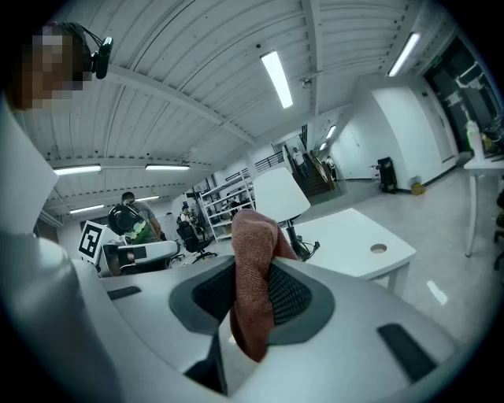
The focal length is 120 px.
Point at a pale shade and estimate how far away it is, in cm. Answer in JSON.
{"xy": [280, 199], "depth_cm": 38.8}
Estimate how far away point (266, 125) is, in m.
3.104
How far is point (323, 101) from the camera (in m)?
2.339
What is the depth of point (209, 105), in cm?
179.4
